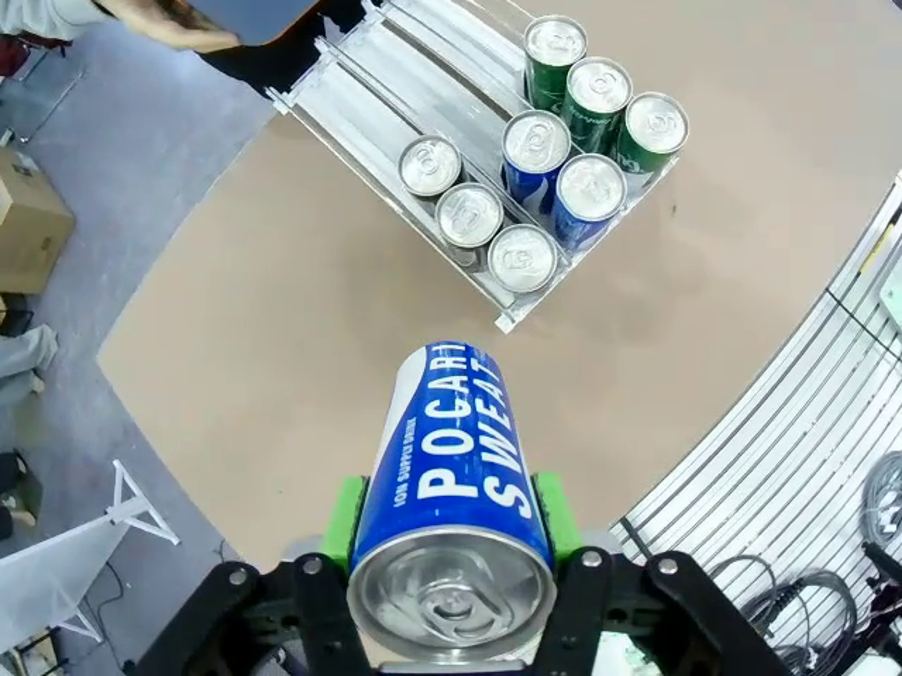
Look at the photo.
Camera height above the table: 19.9 inches
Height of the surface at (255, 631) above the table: 16.5 inches
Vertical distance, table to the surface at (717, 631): 16.7 inches
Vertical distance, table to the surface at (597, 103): 5.6 inches
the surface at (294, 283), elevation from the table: 0.0 inches
